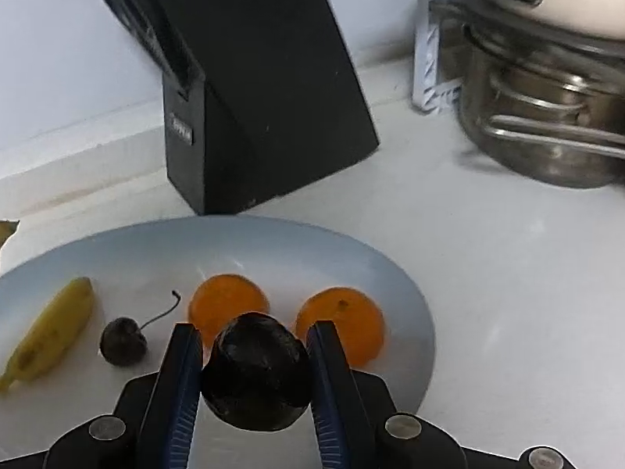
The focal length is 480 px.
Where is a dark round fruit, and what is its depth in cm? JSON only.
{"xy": [255, 380], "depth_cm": 10.3}
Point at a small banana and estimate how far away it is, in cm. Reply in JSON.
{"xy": [47, 337], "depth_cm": 26.1}
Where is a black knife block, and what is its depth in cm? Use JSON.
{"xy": [254, 48], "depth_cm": 30.8}
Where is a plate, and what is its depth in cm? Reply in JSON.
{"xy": [403, 335], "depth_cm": 25.3}
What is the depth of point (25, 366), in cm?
25.2
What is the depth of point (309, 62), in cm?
33.5
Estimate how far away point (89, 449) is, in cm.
6.9
